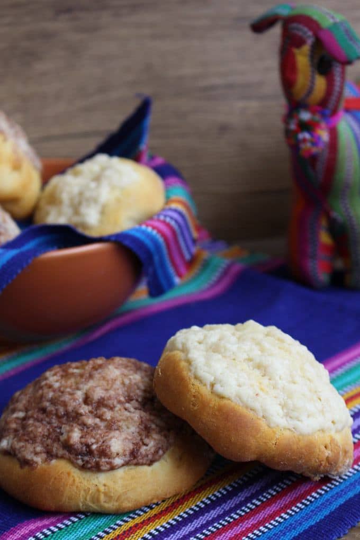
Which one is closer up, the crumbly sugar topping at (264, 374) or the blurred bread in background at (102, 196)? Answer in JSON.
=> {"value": "crumbly sugar topping"}
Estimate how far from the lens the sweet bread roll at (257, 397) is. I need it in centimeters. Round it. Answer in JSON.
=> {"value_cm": 49}
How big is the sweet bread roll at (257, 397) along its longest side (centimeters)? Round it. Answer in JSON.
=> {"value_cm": 11}
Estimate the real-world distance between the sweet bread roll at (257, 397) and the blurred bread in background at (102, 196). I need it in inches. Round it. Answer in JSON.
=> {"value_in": 8}
